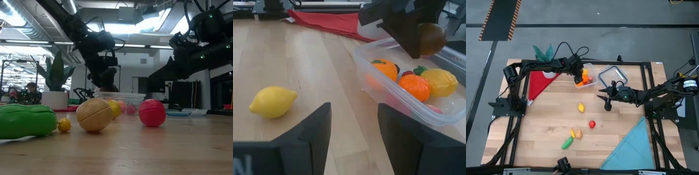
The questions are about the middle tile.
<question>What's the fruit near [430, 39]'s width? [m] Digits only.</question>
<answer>0.04</answer>
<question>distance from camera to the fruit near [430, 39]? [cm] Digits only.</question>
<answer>23</answer>
